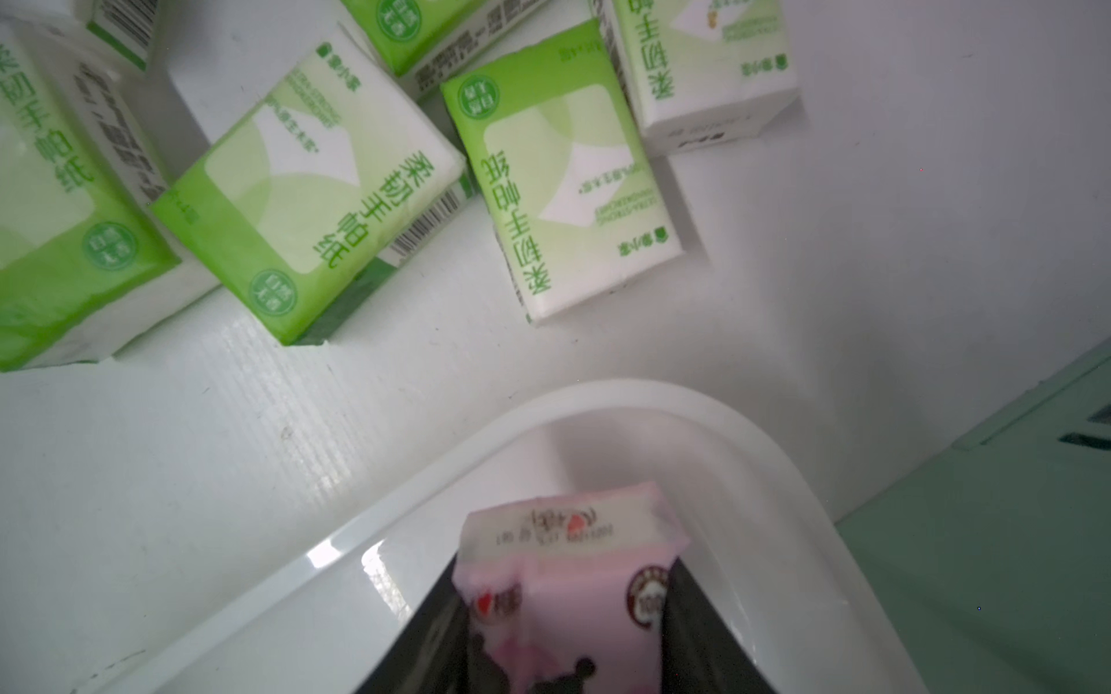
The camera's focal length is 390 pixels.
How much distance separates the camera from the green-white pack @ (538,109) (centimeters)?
It's roughly 11.7 centimeters from the lens.
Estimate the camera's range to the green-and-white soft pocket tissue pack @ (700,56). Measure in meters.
0.120 meters.
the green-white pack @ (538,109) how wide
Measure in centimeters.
Around 4.9 centimeters, I'd say.
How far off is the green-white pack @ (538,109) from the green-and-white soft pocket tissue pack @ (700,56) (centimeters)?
5.3 centimeters or so.
